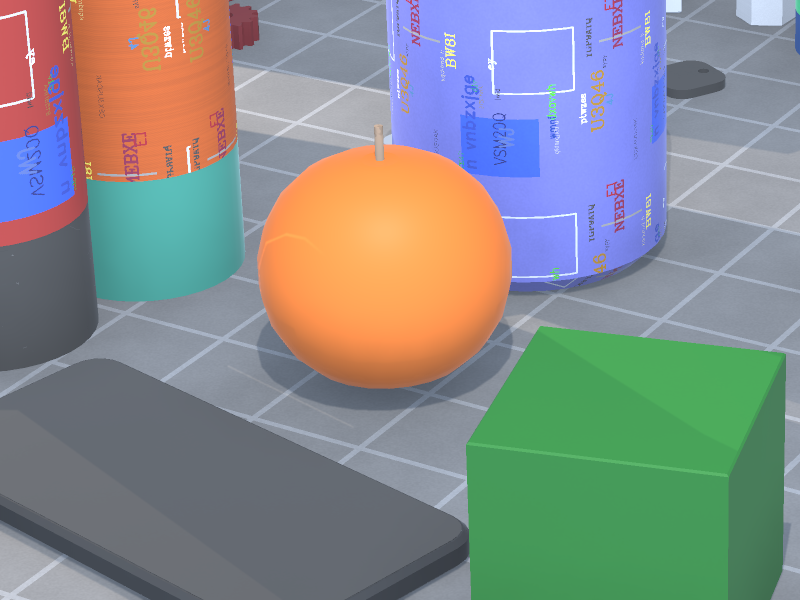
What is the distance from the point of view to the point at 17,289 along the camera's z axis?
92.3cm

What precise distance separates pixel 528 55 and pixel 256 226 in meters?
0.132

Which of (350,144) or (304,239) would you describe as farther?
(350,144)

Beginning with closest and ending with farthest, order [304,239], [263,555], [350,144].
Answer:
1. [263,555]
2. [304,239]
3. [350,144]

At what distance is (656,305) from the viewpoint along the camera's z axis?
0.954 meters

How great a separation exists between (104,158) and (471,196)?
0.407ft

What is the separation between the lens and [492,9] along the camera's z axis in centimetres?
92.0

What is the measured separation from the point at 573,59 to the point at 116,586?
0.713ft

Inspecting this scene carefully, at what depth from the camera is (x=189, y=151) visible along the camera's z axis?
0.954 meters

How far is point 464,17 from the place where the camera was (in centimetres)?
92.5

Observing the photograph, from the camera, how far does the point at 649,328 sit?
3.087 feet

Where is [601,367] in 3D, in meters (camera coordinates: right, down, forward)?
(0.050, 0.017, 0.784)

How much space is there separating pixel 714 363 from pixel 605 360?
2.7 centimetres

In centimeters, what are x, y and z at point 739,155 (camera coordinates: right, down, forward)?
(11.2, -4.8, 105.0)

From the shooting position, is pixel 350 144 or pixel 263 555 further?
pixel 350 144

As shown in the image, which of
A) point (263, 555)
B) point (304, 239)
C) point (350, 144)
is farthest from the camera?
point (350, 144)

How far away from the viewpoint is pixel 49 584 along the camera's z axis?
824mm

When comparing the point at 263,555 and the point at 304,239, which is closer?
the point at 263,555

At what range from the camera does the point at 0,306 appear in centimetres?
92.3

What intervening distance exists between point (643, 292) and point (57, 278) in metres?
0.177

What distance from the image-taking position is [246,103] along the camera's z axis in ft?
3.631

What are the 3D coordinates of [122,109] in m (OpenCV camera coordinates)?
(-0.082, -0.056, 0.942)

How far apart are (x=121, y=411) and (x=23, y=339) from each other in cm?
5.5
